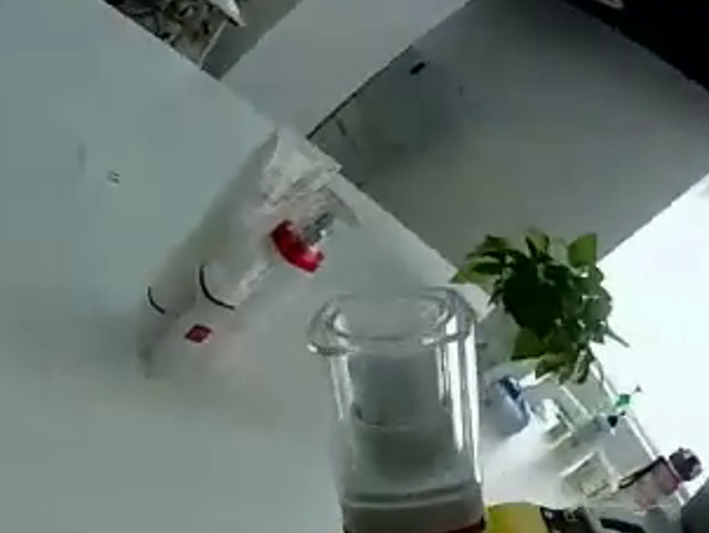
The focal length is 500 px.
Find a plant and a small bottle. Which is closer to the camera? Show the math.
Plant: pixel (555, 297), depth ≈ 99.8 cm
Small bottle: pixel (402, 358), depth ≈ 8.0 cm
Depths: 8.0 < 99.8
Closer: small bottle
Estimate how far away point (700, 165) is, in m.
2.332
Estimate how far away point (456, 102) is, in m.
3.178
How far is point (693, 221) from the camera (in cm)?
230.9
